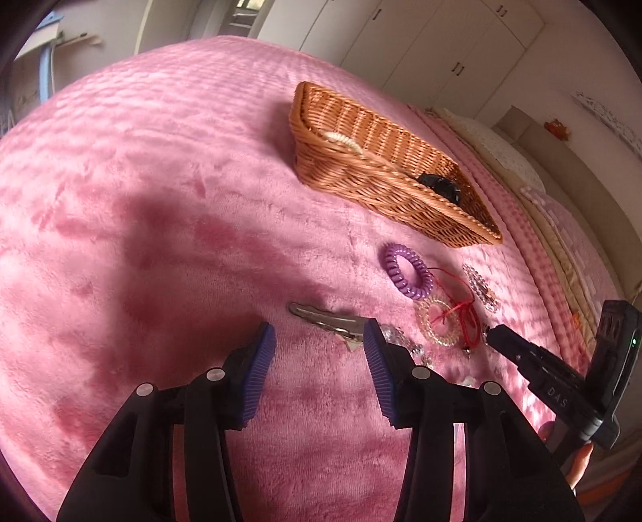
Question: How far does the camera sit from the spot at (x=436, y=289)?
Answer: about 218 mm

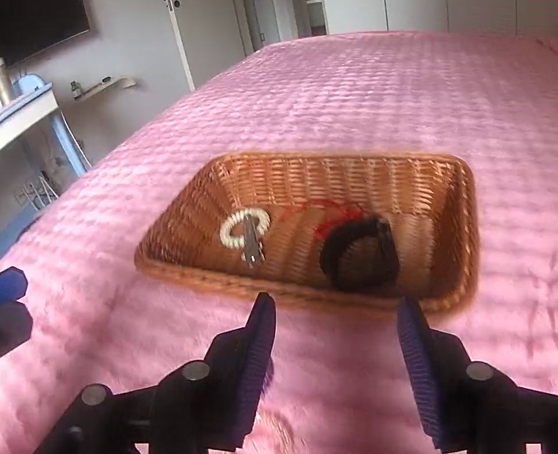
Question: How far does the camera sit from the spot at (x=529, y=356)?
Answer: about 198 mm

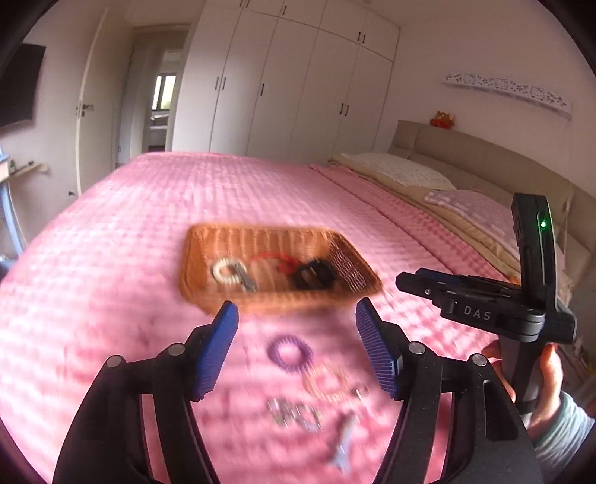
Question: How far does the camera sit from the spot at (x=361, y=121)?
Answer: about 2157 mm

